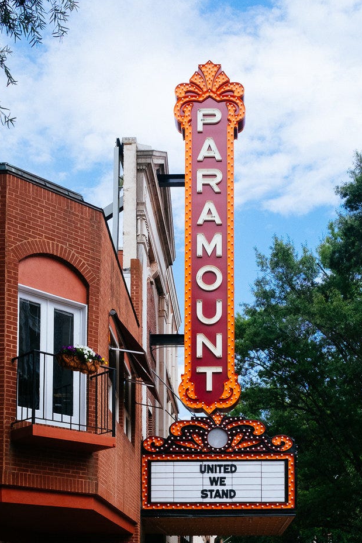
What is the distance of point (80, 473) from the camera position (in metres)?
13.3

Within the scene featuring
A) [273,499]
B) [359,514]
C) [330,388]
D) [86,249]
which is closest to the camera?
[86,249]

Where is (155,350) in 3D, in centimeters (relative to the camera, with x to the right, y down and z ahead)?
(-83, 257, 2789)

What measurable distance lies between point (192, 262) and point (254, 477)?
5.20m

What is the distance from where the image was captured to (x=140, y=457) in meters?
20.2

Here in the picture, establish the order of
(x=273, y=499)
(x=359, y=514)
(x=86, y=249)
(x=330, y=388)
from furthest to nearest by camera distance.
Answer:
(x=330, y=388) → (x=359, y=514) → (x=273, y=499) → (x=86, y=249)

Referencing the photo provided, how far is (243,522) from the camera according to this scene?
20.1 meters

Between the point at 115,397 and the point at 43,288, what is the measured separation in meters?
3.43

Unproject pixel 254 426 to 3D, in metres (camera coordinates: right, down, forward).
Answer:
(1.66, 3.50, 19.29)

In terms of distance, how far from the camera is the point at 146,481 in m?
19.4

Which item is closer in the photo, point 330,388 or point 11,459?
point 11,459

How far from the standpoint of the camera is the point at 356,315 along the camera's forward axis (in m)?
29.1

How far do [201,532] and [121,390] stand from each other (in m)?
8.42

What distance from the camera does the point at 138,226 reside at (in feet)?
73.5

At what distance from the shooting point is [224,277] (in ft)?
66.5

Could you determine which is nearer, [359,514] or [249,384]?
[359,514]

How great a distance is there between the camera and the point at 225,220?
67.8 feet

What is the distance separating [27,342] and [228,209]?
8636 millimetres

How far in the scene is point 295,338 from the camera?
32149 mm

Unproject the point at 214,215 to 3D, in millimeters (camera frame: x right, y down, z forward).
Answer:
(809, -1326, 20634)

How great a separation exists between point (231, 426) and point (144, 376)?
255 centimetres

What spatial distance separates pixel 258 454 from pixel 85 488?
6575mm

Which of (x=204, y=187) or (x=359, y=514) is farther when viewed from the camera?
(x=359, y=514)
